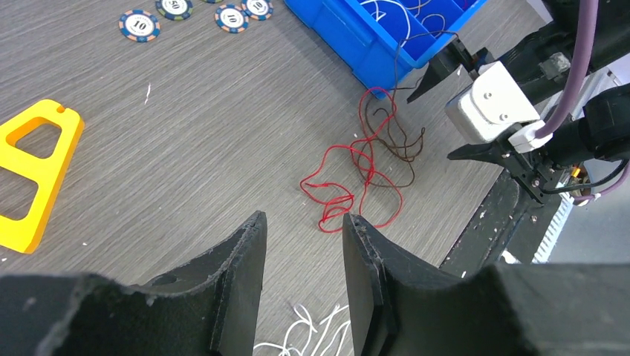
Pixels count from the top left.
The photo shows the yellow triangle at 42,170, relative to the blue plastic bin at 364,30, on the left.
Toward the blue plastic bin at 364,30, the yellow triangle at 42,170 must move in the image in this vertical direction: up.
